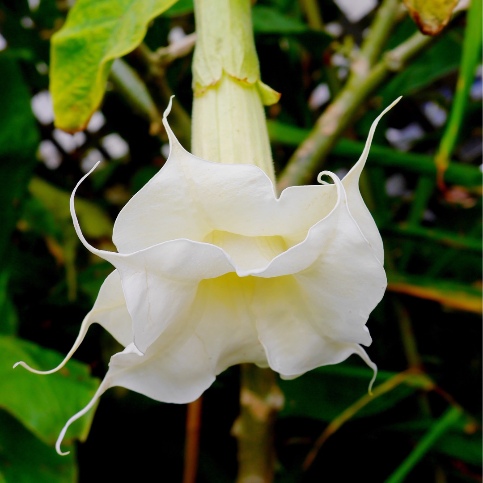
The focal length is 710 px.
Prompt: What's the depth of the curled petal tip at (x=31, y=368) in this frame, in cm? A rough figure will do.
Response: 31 centimeters.

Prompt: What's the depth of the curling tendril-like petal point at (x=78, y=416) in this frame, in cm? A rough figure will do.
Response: 31 centimeters.

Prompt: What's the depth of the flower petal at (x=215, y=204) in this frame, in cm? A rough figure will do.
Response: 30 centimeters.

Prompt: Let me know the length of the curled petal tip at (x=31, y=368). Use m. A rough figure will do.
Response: 0.02 meters.

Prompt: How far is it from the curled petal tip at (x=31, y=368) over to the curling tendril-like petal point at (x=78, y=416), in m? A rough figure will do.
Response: 0.03 meters.

